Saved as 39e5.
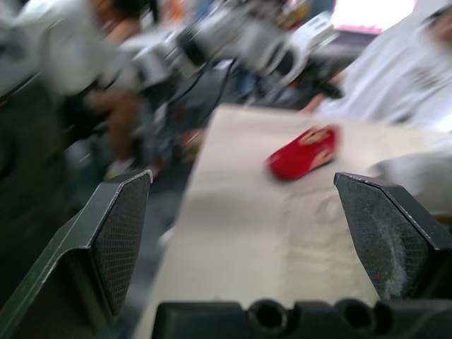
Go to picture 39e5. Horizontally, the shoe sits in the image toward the right.
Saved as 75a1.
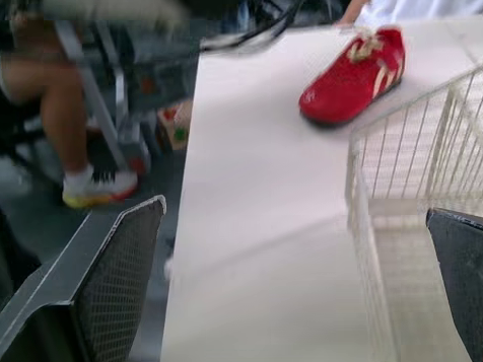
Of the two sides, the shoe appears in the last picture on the right.
